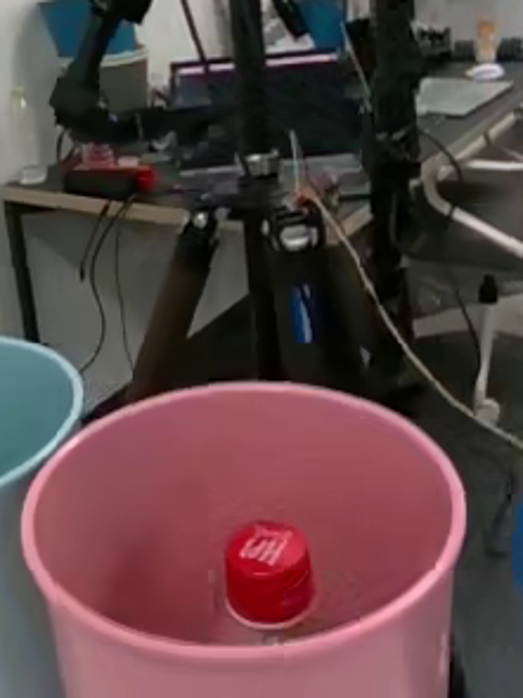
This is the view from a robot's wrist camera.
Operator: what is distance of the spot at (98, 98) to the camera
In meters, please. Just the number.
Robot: 1.01
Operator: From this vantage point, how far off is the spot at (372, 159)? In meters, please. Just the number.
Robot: 0.85
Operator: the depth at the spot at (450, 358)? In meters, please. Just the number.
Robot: 2.58
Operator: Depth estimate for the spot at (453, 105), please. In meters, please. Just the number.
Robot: 2.29
